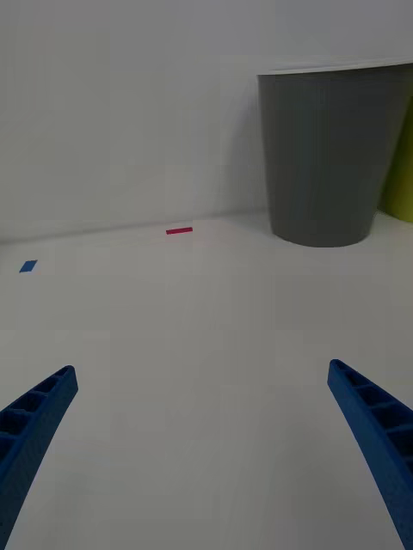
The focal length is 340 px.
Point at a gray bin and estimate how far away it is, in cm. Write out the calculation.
Pixel: (330, 155)
Edges: (334, 70), (348, 245)
Size in pixels = √((348 − 334)² + (245 − 70)²) = 176 px
Physical size ≈ 23.3 cm
Depth = focal length × physical size ÷ size in pixels = 340 × 23.3 ÷ 176 = 45.0 cm
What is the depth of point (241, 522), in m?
0.201
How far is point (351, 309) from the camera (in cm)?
37.2
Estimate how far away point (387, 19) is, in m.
0.504
